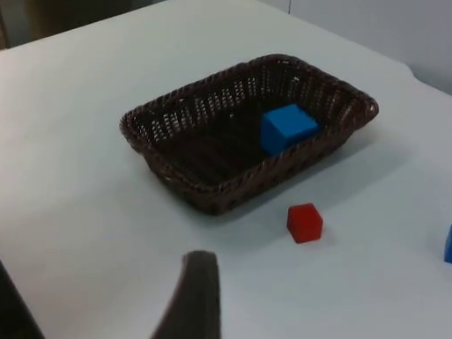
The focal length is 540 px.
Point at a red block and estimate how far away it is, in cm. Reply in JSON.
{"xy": [305, 224], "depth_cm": 56.7}
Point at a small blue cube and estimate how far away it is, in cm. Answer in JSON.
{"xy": [287, 125], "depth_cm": 64.5}
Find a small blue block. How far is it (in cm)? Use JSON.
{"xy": [449, 246], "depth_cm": 54.7}
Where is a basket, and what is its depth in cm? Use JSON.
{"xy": [195, 134], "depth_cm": 72.6}
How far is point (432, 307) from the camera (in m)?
0.511
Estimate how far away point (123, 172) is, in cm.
68.7
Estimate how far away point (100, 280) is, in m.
0.551
